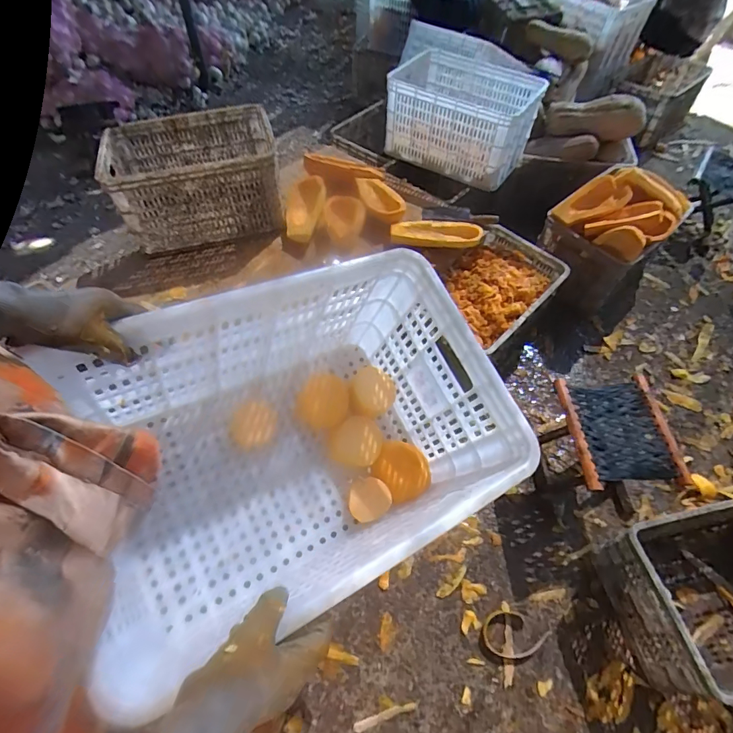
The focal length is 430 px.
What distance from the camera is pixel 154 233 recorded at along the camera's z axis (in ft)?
4.34

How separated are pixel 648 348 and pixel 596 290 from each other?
29.1 cm

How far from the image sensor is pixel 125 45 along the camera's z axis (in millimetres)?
1961

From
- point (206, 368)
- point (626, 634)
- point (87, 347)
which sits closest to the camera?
point (87, 347)

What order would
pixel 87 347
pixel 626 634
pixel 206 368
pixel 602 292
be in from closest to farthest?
pixel 87 347, pixel 206 368, pixel 626 634, pixel 602 292

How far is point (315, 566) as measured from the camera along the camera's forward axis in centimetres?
67.0

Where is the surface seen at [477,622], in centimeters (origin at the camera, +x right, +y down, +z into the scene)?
(29.3, 67.3, 112.4)

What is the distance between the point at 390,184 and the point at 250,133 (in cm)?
48.6

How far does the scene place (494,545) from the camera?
1.23 meters

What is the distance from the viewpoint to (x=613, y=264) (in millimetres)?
1444

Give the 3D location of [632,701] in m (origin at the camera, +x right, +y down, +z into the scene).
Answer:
(0.647, 0.816, 1.041)

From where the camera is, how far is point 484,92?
4.614 ft

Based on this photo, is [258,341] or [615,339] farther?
[615,339]

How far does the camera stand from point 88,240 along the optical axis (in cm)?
174.6

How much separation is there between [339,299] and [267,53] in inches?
91.16

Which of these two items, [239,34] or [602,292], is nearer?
[602,292]

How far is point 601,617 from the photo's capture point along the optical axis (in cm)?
112.4

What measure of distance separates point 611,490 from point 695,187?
55.29 inches

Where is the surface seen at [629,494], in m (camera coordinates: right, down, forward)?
(0.795, 0.386, 1.291)

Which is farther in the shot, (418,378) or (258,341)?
(418,378)

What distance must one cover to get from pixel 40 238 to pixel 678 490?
2.49m

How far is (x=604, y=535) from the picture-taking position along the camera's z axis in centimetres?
125.4

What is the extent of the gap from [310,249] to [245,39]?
1.70 metres
